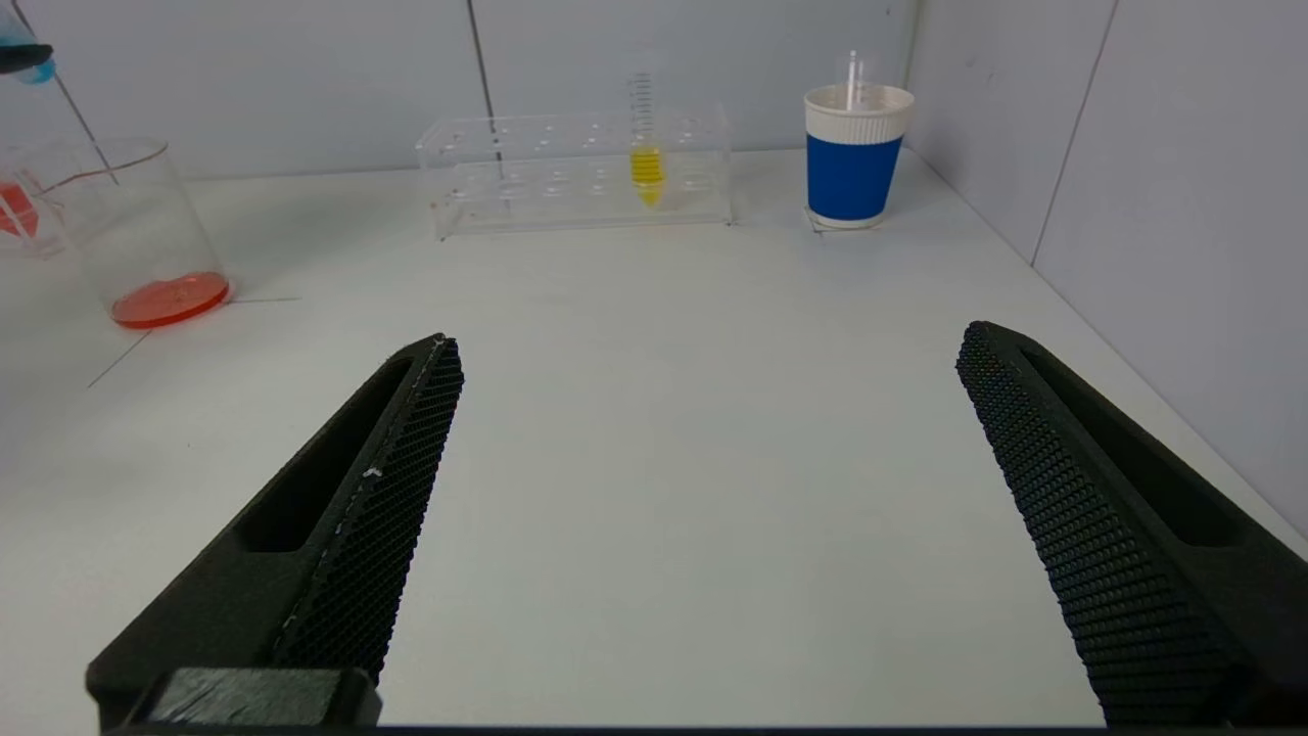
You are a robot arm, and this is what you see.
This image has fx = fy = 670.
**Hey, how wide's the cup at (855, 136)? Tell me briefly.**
Roughly 6 cm.

